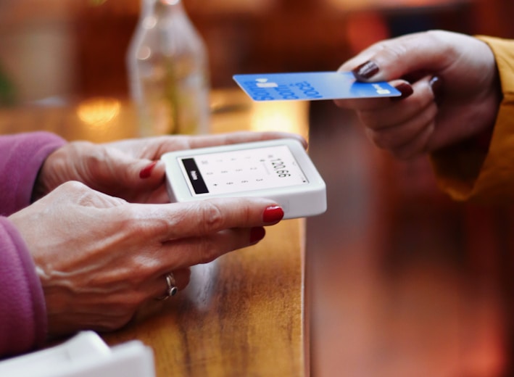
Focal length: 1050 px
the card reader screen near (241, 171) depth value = 20.3 inches
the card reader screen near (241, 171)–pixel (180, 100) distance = 6.9 inches
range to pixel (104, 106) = 30.6 inches
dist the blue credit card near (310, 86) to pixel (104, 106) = 10.8 inches
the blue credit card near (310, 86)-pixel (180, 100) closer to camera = The blue credit card near (310, 86)
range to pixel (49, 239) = 18.1 inches
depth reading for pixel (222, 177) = 20.1 inches
